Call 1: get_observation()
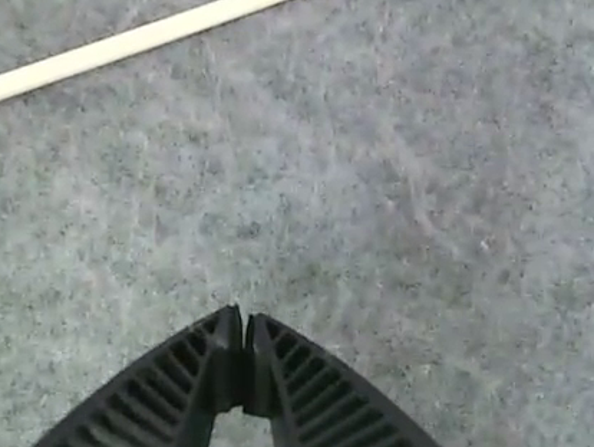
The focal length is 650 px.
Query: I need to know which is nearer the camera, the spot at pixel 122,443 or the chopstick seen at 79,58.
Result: The spot at pixel 122,443, I think.
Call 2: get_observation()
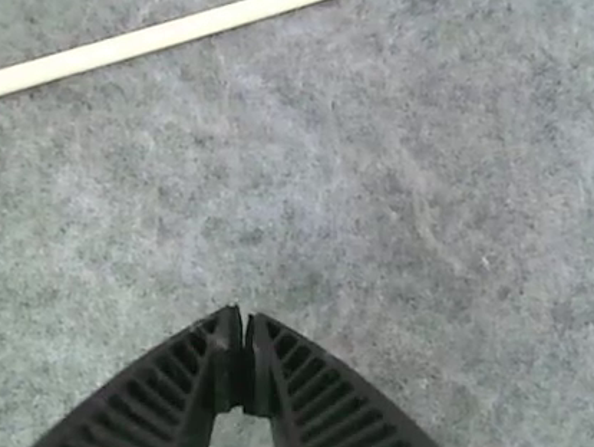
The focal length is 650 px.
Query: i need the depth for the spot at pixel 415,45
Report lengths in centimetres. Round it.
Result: Estimated at 18 cm.
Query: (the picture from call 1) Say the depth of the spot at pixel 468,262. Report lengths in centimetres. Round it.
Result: Somewhere near 17 cm.
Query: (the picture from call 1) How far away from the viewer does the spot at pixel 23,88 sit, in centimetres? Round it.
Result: About 16 cm.
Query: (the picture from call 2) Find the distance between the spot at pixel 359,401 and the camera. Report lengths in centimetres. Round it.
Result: Estimated at 10 cm.
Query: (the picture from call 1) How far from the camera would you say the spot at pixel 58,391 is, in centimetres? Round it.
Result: Around 15 cm.
